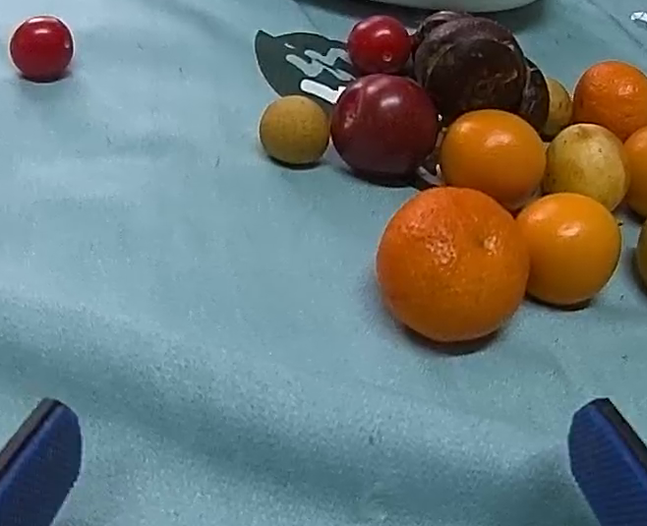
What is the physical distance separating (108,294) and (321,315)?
0.062m

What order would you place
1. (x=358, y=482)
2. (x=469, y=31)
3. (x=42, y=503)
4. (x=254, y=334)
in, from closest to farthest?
1. (x=42, y=503)
2. (x=358, y=482)
3. (x=254, y=334)
4. (x=469, y=31)

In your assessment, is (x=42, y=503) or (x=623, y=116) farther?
(x=623, y=116)

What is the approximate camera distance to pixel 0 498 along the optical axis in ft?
0.251

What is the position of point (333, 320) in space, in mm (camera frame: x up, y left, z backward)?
(-16, -3, -172)

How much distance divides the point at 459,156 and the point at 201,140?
0.316 ft

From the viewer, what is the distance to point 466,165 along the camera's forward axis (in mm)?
201

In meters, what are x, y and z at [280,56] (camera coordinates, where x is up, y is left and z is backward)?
(0.095, 0.020, -0.266)

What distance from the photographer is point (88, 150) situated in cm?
21.0

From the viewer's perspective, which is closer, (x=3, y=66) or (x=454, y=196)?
(x=454, y=196)

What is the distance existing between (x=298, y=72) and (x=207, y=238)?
4.26 inches

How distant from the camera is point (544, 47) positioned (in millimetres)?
334

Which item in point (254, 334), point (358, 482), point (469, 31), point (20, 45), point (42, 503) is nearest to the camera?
point (42, 503)

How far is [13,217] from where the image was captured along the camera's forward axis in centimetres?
18.2

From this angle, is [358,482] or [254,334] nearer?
[358,482]

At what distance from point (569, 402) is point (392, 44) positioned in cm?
17.9

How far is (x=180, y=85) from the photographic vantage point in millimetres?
250

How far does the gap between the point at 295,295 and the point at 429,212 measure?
0.046 meters

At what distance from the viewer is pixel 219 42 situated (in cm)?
27.9

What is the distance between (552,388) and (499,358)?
18 mm

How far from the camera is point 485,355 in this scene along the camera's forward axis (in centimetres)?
17.0

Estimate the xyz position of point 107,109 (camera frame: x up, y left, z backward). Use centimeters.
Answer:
(6.2, 8.8, -23.0)

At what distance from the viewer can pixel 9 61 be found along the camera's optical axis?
246 millimetres
